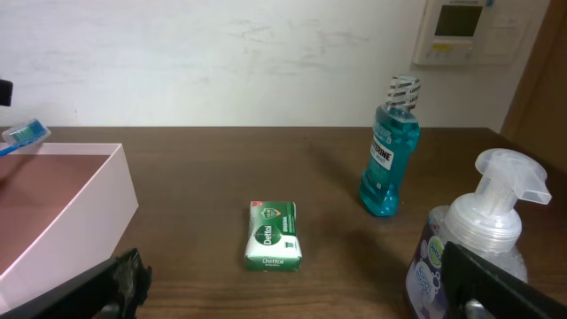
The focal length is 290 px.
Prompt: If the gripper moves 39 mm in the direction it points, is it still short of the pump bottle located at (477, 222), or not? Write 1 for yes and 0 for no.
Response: 1

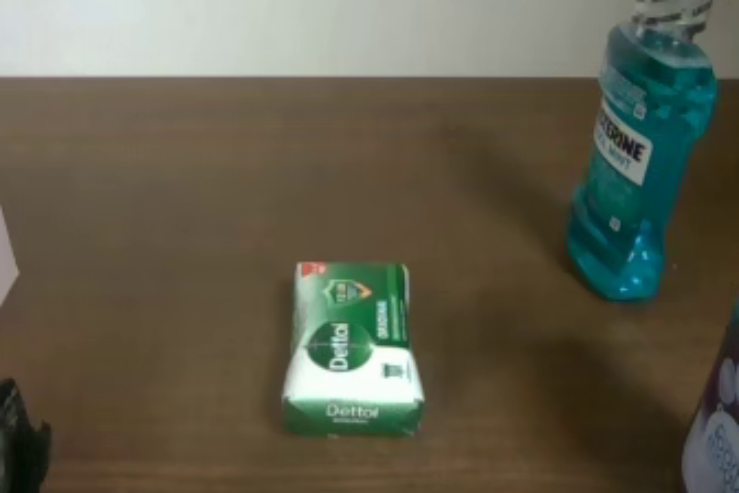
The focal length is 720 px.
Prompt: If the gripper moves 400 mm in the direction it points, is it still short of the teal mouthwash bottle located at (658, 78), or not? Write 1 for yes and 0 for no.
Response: 0

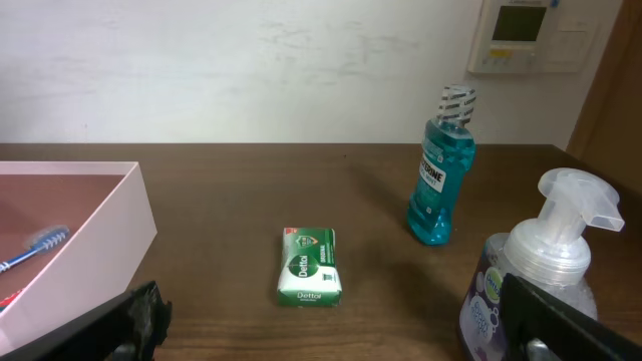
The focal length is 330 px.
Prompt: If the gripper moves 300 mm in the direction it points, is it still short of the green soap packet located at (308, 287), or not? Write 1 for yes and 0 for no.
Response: 0

